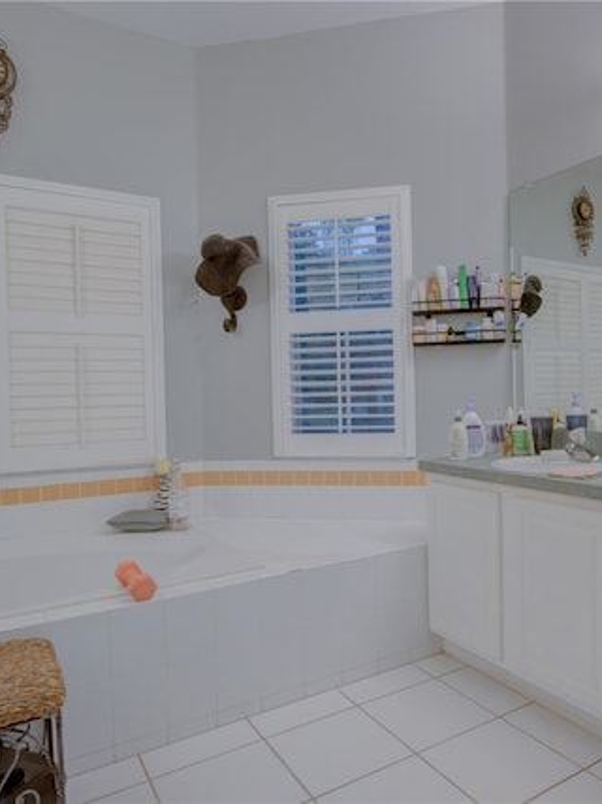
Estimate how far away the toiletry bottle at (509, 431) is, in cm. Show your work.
Edges: (511, 405), (506, 457)
True size ≈ 23.5 cm
Size in the image = √((511 − 506)² + (457 − 405)²) = 52 px
Focal length ≈ 570 px
Distance from the camera = focal length × true size ÷ size in the image = 570 × 23.5 ÷ 52 = 257.6 cm
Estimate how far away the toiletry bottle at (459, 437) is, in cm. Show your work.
Edges: (458, 411), (458, 458)
True size ≈ 21.2 cm
Size in the image = 458 − 411 = 47 px
Distance from the camera = focal length × true size ÷ size in the image = 570 × 21.2 ÷ 47 = 257.1 cm
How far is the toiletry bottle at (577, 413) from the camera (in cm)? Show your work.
Edges: (581, 394), (570, 434)
True size ≈ 18.2 cm
Size in the image = √((581 − 570)² + (434 − 394)²) = 41 px
Distance from the camera = focal length × true size ÷ size in the image = 570 × 18.2 ÷ 41 = 253.0 cm
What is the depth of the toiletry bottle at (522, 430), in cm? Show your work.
Edges: (519, 411), (522, 455)
True size ≈ 20.0 cm
Size in the image = √((522 − 519)² + (455 − 411)²) = 44 px
Distance from the camera = focal length × true size ÷ size in the image = 570 × 20.0 ÷ 44 = 259.1 cm
